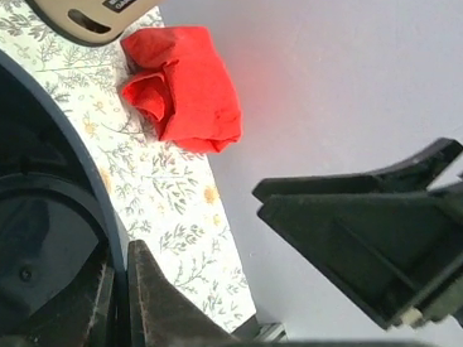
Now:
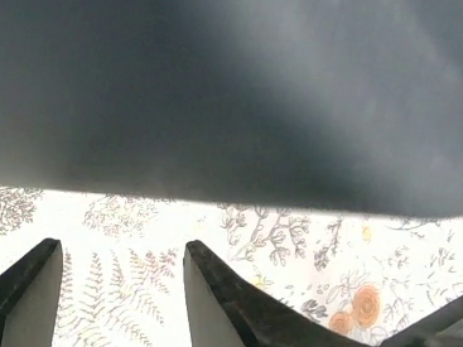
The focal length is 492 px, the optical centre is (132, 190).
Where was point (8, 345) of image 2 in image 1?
on the gripper
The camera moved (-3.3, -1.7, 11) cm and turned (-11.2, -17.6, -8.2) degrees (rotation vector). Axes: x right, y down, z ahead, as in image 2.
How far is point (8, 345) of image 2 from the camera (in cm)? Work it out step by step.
Same point in image 1: it moves with the camera, so can't triangulate
Estimated depth ≈ 8.7 cm
